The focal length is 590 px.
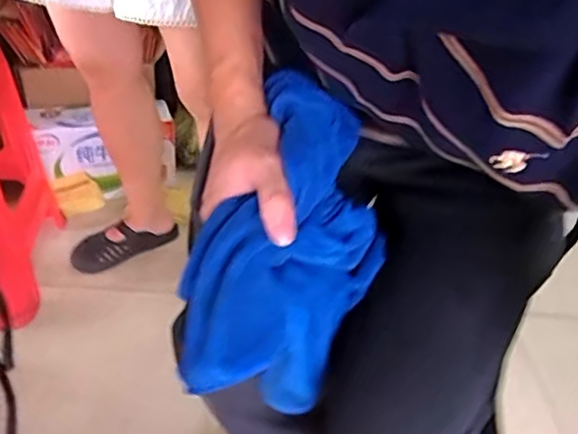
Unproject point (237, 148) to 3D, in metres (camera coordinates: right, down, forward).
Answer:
(-0.039, -0.052, 0.446)

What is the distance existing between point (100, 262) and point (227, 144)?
0.896 m

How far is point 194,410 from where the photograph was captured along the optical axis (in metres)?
1.003

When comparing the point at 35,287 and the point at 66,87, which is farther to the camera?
the point at 66,87

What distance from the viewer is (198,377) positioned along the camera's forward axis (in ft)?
1.336

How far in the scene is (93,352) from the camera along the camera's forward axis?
1.119 meters

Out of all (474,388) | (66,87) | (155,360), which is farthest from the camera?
(66,87)

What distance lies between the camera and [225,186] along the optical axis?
44.1 cm

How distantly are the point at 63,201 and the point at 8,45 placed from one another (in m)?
0.378

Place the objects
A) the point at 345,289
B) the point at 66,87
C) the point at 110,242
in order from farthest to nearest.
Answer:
1. the point at 66,87
2. the point at 110,242
3. the point at 345,289

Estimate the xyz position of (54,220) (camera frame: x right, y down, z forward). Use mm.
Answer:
(-539, 9, 1363)

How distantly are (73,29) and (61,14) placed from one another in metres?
0.035

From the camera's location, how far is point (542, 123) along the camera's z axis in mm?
251

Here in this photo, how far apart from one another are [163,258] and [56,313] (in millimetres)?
253

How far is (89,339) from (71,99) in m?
0.637

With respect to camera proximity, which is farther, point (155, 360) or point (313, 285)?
point (155, 360)

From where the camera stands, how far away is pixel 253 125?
1.494ft

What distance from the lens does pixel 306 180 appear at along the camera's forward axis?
1.390 feet

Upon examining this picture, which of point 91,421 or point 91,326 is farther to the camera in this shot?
point 91,326

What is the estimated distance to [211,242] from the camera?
418mm

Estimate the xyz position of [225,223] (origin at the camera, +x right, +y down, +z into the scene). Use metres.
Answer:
(-0.045, 0.004, 0.421)

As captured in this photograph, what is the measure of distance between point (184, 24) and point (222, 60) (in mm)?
486

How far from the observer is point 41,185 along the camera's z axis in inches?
49.36
